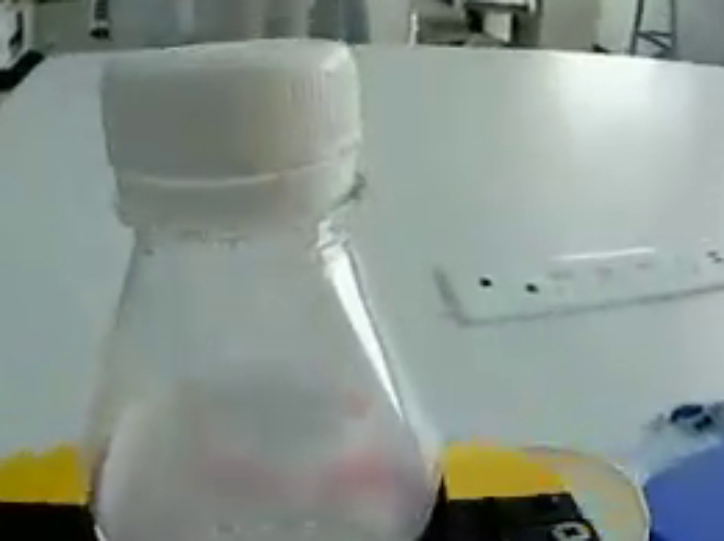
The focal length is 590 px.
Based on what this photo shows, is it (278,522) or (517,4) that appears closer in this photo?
(278,522)

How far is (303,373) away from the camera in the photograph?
0.077m

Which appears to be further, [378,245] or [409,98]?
[409,98]

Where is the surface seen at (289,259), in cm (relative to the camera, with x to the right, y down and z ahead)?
(-0.9, -0.1, 7.4)

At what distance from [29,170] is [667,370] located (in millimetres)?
550

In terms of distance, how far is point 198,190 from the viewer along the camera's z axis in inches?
2.62

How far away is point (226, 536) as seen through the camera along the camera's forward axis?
7.3 centimetres

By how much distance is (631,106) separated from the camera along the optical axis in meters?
0.719

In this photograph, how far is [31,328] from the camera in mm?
323

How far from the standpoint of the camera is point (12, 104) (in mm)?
601

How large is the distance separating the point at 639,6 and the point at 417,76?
2.697 meters

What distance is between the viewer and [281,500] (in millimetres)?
73

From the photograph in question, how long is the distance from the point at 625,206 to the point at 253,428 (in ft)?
1.664

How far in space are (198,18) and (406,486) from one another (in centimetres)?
93.6

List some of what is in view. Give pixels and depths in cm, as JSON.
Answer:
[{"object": "cup", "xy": [608, 503], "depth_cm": 18.7}]

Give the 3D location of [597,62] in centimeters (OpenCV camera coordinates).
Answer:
(40.3, -32.7, 87.8)

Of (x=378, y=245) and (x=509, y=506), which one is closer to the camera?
(x=509, y=506)

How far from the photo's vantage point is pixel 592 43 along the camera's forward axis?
3089mm
